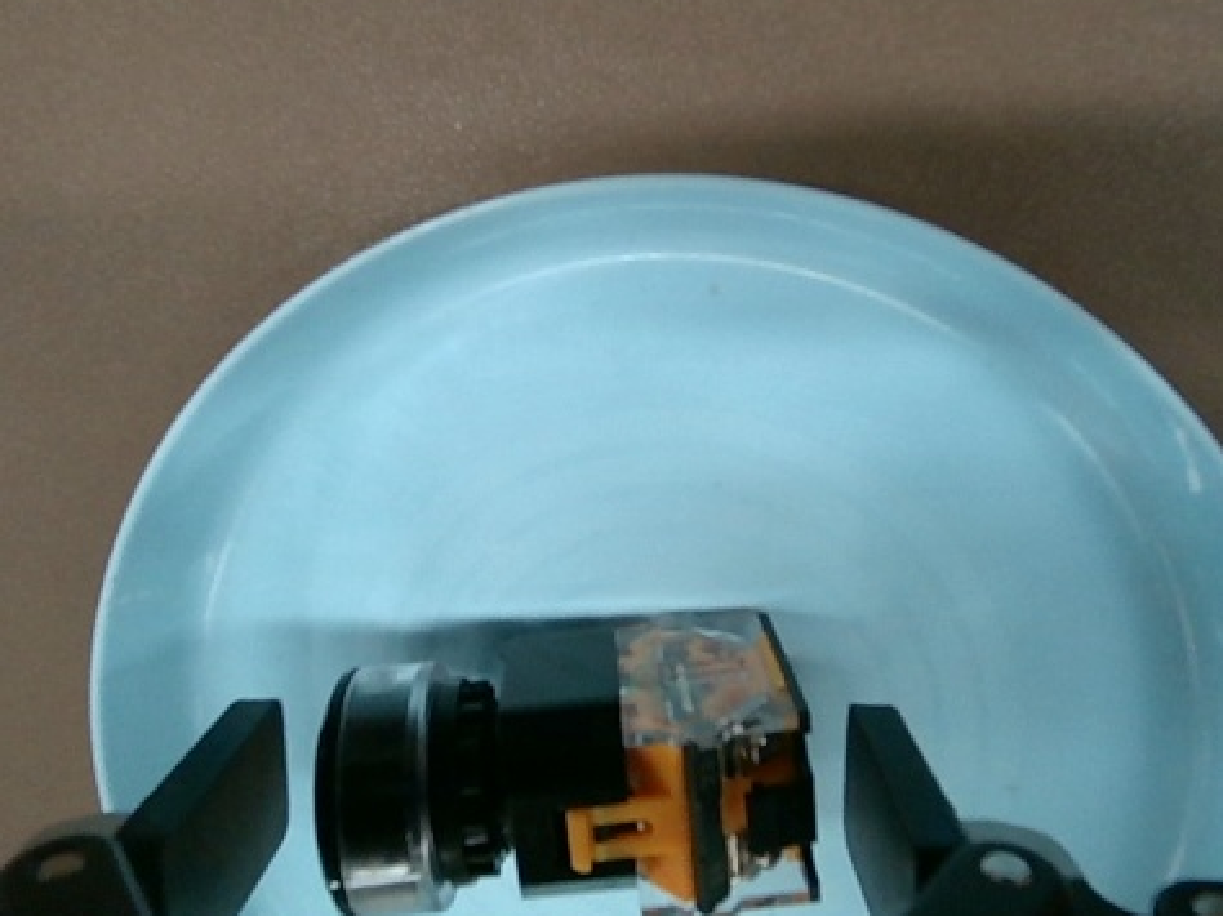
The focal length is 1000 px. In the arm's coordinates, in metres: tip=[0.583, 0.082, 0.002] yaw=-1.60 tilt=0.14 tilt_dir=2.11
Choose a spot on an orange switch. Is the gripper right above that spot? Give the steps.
Orange switch: at (592, 790)
Where the gripper would land: (564, 763)
Gap right in the picture ~ 0.010 m
Gap up in the picture ~ 0.013 m (measured in the arm's xy plane; from this camera angle, the point appears below the landing spot)
Picture right, in the arm's axes = (cos(yaw), sin(yaw)) = (cos(-1.60), sin(-1.60)) = (-0.029, -1.000)
Picture up, in the arm's axes = (-sin(yaw), cos(yaw)) = (1.000, -0.029)
Move = gap right * picture right + gap up * picture up = 0.010 * (-0.029, -1.000) + 0.013 * (1.000, -0.029) = (0.013, -0.010) m
Target = tip + move = (0.583, 0.082) + (0.013, -0.010) = (0.596, 0.072) m
Distance to move = sqrt(0.013**2 + (-0.010)**2) = 0.016 m
Lined up (within 0.02 m)? 0.016 < 0.02, so yes
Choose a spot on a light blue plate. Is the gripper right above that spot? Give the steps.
Light blue plate: at (824, 401)
Where the gripper would land: (564, 763)
Gap right in the picture ~ 0.041 m
Gap up in the picture ~ 0.060 m
Picture right, in the arm's axes = (cos(yaw), sin(yaw)) = (cos(-1.60), sin(-1.60)) = (-0.029, -1.000)
Picture up, in the arm's axes = (-sin(yaw), cos(yaw)) = (1.000, -0.029)
Move = gap right * picture right + gap up * picture up = 0.041 * (-0.029, -1.000) + 0.060 * (1.000, -0.029) = (0.059, -0.043) m
Target = tip + move = (0.583, 0.082) + (0.059, -0.043) = (0.642, 0.039) m
Distance to move = sqrt(0.059**2 + (-0.043)**2) = 0.073 m
Lined up (within 0.02 m)? 0.073 >= 0.02, so no
